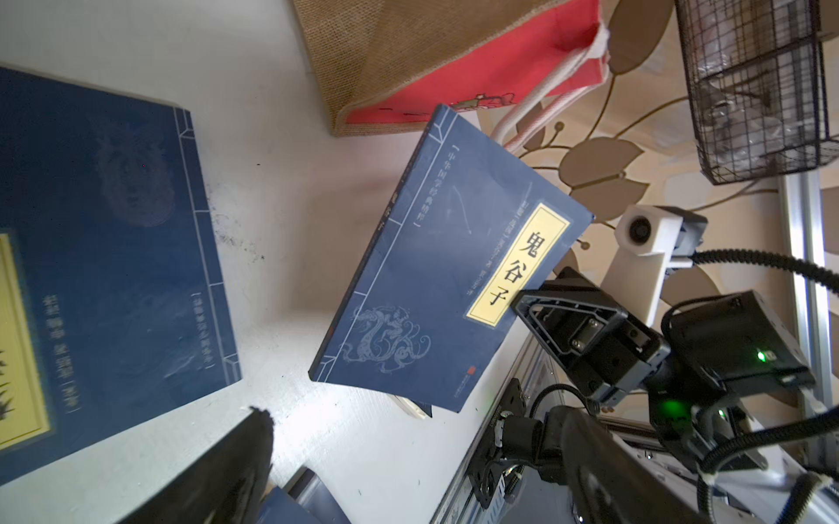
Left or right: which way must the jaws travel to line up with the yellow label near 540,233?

Going by the photo, right.

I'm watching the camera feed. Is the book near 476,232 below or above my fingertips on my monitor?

In the shot, the book near 476,232 is above the fingertips.

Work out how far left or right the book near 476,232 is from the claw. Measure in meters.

Roughly 0.041 m right for the book near 476,232.

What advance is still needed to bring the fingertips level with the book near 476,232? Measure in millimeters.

129 mm.

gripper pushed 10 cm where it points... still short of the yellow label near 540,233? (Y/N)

Y.

